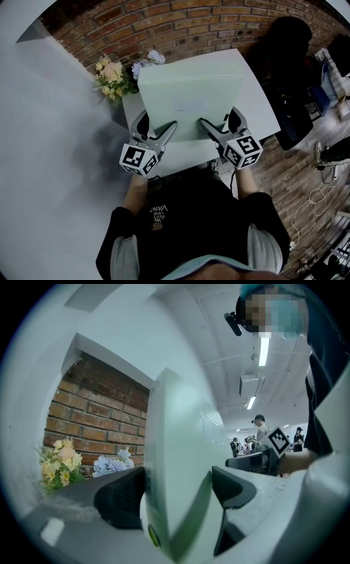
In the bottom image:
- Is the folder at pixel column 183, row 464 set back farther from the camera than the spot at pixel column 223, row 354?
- No
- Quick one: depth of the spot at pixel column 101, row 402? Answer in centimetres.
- Maybe 31.0cm.
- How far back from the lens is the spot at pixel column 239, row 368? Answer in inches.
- Around 68.1in.
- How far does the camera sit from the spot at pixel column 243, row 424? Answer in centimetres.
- Maybe 340.8cm.
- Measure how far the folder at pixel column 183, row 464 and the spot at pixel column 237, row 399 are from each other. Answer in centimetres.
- 403.1cm
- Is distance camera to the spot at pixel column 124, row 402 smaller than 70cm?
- Yes
